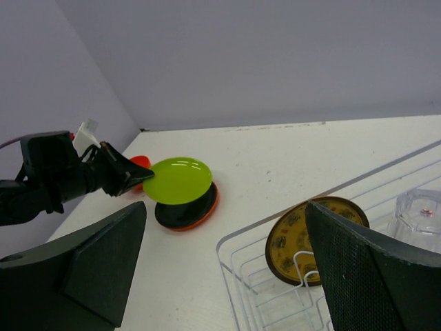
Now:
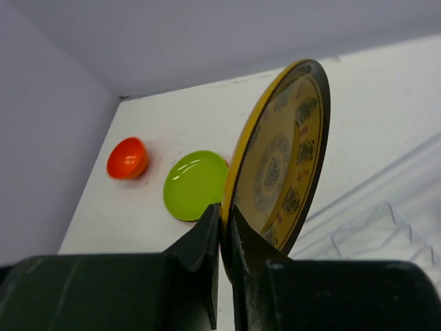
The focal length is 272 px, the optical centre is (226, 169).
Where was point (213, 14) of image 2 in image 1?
[233, 73]
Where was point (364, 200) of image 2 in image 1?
hidden
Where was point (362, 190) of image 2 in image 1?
hidden
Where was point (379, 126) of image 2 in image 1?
[347, 176]
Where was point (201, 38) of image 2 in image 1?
[220, 90]
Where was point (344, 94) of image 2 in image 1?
[325, 150]
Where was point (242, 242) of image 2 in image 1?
on the gripper
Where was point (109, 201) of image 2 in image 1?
[105, 205]
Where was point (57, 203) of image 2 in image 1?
hidden
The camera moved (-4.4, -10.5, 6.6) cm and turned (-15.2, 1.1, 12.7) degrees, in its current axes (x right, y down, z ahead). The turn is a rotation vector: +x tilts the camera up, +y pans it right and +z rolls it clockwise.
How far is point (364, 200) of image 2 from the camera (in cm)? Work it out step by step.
In image 1: hidden, so can't triangulate
Depth by eye ≈ 41.1 cm
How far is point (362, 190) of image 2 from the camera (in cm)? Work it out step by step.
In image 1: hidden, so can't triangulate
Depth by eye ≈ 41.8 cm
